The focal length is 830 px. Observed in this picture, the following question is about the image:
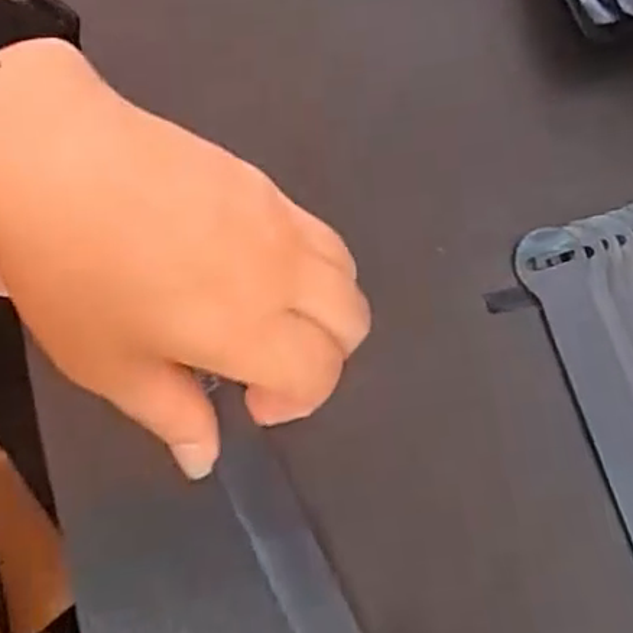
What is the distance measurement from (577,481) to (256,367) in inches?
5.54

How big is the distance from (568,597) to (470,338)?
0.098m

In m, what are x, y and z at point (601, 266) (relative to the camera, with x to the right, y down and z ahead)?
(0.115, -0.021, 0.334)

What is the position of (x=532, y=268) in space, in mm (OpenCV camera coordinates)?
(87, -20, 335)

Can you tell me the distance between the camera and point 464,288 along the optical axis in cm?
33.9

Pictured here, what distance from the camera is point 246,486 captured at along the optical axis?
323mm

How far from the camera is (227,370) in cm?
26.0

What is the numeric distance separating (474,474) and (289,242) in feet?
0.403

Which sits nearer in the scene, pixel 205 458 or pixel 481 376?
pixel 205 458

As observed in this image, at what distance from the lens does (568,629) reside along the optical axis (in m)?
0.313

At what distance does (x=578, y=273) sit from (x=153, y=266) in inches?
7.03

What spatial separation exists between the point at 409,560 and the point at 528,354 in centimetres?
9.0

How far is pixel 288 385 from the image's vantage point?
10.82 inches

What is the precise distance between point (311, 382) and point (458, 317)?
0.284 feet

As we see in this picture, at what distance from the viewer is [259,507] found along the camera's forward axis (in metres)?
0.322

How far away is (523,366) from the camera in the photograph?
0.334m

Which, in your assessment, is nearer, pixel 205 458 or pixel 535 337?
pixel 205 458

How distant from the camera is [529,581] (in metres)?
0.317

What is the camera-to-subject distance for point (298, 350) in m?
0.266

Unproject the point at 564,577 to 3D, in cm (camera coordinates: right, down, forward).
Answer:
(9.0, 9.2, 31.6)
